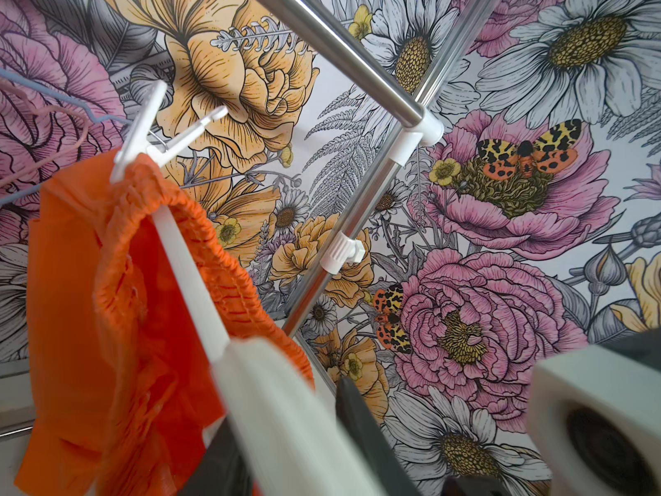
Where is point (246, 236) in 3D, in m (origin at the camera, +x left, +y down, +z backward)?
(0.184, -0.024, -0.582)

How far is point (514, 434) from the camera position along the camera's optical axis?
0.58 m

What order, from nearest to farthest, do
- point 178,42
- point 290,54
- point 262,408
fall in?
point 262,408 < point 178,42 < point 290,54

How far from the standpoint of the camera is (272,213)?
1.953 ft

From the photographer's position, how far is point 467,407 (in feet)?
2.05

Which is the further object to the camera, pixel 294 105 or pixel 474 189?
pixel 474 189

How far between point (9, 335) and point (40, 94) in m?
0.34

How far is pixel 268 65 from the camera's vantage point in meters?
0.41

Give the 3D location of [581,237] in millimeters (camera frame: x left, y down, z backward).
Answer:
(-424, -19, -527)

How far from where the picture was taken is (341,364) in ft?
2.65

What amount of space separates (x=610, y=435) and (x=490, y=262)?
586mm

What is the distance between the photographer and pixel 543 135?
0.56m

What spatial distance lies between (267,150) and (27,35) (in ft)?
1.04

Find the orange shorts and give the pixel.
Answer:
(84,301)

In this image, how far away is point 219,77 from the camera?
0.37 metres

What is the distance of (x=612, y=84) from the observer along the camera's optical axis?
0.51m

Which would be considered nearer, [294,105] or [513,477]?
[294,105]

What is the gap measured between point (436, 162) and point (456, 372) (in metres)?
0.44

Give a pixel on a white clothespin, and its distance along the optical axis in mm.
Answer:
(140, 128), 136 mm
